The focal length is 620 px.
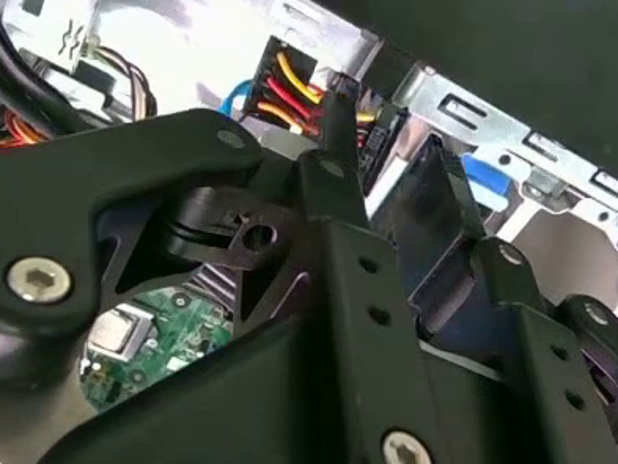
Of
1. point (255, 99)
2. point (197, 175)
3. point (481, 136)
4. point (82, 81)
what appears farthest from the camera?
point (82, 81)

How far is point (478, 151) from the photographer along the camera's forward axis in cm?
16.6

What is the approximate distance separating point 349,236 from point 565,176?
3.47 inches

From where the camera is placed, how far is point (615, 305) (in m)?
0.184

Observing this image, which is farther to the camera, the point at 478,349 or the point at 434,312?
the point at 434,312

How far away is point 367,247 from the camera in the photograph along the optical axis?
9.6 centimetres

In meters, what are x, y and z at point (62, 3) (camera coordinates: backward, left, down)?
(-0.250, 0.100, -0.092)

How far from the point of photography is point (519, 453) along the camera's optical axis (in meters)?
0.083

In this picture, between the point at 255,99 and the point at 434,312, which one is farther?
the point at 255,99

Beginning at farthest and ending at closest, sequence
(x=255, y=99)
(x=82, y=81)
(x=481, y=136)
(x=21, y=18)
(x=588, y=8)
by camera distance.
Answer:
(x=82, y=81)
(x=21, y=18)
(x=255, y=99)
(x=481, y=136)
(x=588, y=8)

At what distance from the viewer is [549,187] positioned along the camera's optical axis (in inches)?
6.80

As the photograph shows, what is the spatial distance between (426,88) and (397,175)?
40 mm

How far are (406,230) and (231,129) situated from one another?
6.0 cm

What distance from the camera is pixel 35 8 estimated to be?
25.2 cm

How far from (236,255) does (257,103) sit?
0.243 feet

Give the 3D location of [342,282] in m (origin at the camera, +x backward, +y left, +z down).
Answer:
(-0.086, -0.005, 0.007)

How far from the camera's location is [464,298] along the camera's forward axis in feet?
0.408

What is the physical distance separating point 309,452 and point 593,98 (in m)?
0.113

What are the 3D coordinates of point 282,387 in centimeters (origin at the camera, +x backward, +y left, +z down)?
(-7.5, 0.3, 1.8)

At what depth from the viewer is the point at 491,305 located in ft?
0.361

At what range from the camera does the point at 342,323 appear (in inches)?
3.13

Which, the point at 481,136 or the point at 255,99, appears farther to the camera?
the point at 255,99

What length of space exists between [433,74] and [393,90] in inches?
0.40
